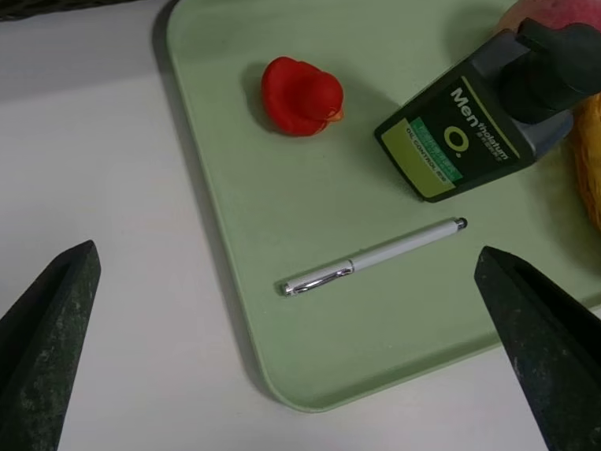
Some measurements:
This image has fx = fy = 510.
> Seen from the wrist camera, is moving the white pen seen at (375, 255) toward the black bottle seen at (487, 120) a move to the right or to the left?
right
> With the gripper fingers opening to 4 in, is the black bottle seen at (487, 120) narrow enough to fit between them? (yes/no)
yes
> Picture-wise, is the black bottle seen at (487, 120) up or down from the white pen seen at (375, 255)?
up
